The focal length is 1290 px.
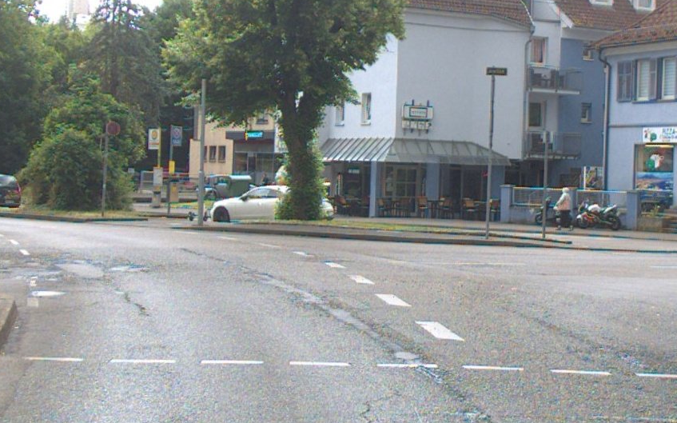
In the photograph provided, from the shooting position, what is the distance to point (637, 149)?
52.9m

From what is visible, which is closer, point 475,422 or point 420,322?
point 475,422

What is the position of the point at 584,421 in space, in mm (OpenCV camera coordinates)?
(1550, 1257, 8109)

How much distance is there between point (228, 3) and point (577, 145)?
29.2 m

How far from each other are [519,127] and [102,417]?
51262 millimetres

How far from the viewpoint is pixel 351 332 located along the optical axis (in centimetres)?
1247

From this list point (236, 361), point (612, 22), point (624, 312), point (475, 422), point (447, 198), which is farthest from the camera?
point (612, 22)

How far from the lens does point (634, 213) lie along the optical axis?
48.2 meters

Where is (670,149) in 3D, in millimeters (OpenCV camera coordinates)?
(14336, -2549, 55211)

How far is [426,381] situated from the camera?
9.53 meters

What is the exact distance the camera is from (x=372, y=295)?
16487mm

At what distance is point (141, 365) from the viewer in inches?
393

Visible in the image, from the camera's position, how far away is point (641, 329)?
1374 cm

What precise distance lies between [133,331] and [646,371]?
476cm

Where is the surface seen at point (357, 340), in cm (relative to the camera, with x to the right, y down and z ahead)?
(17, 111, 1172)

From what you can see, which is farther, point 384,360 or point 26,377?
point 384,360

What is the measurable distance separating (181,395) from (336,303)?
6.54m

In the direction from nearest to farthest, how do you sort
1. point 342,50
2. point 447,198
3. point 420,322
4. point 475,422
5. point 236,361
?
1. point 475,422
2. point 236,361
3. point 420,322
4. point 342,50
5. point 447,198

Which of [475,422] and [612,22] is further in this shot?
[612,22]

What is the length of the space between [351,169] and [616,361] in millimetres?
56549

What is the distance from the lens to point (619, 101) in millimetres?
53922

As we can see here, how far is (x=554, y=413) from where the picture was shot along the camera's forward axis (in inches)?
328

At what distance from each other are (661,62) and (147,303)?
40.2m
